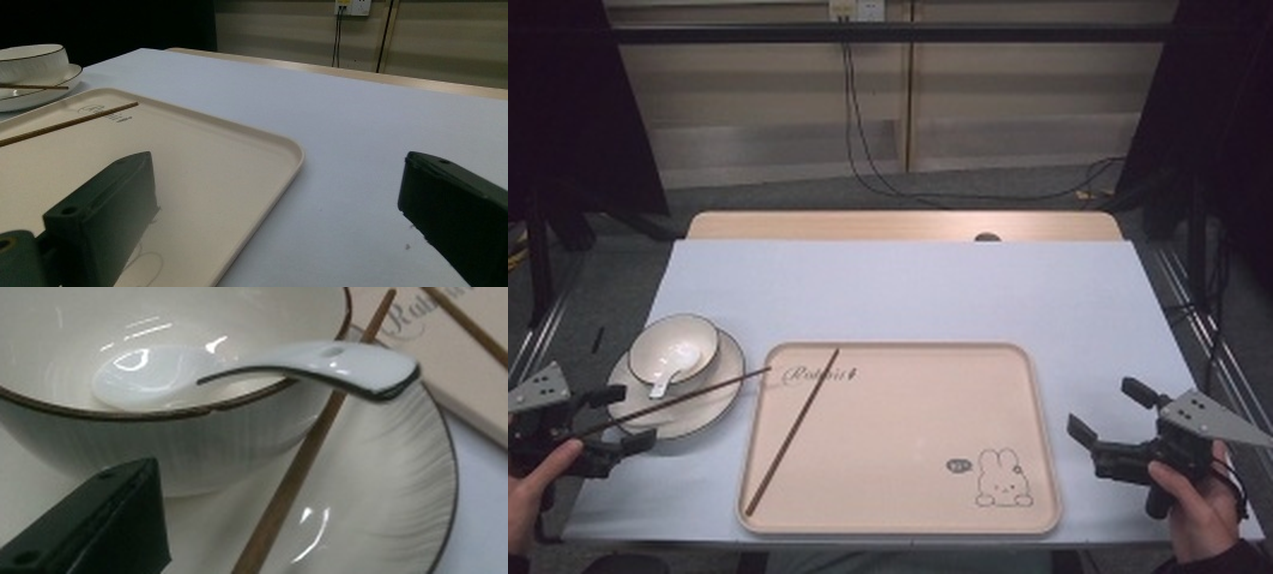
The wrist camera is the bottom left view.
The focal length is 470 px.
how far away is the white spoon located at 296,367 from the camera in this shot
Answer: 10.9 centimetres
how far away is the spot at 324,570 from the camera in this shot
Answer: 15.4 centimetres
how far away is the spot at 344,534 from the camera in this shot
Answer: 16.4 centimetres
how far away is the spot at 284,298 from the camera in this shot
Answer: 17.8 centimetres
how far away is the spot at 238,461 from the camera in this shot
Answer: 13.0 centimetres
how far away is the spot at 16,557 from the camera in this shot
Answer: 6.3 centimetres
